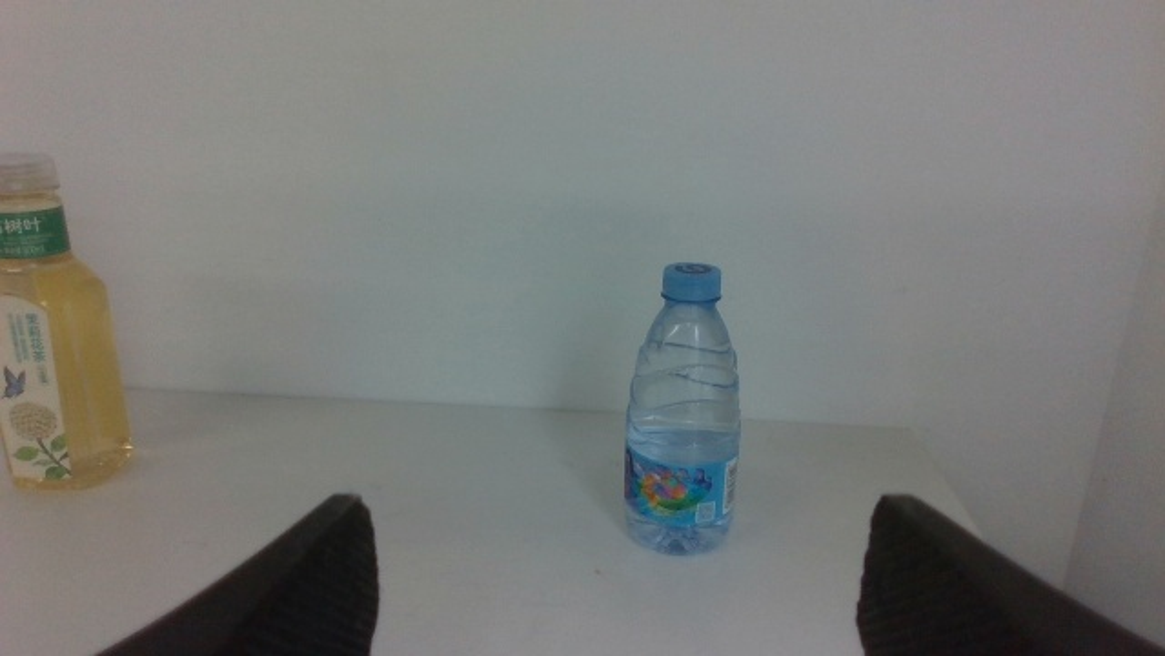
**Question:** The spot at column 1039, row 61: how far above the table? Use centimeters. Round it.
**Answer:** It's 28cm up.

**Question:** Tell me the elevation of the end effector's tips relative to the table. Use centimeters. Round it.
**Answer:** I'd estimate 21cm.

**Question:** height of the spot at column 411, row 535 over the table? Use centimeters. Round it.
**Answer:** It's 0cm up.

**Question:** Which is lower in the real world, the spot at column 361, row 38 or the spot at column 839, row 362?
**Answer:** The spot at column 839, row 362 is lower.

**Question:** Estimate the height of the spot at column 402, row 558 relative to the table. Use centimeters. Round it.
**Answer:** Its height is 0cm.

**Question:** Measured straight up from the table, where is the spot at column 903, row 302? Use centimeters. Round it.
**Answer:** It's 11cm up.

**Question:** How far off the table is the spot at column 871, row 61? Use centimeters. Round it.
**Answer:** It's 28cm up.

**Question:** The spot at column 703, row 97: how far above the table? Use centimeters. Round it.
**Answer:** Its height is 25cm.

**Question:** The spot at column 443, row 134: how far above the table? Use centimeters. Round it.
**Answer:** It's 22cm up.

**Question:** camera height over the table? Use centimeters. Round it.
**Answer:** The camera is at 28cm.

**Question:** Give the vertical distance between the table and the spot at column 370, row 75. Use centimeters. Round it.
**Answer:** It's 26cm up.

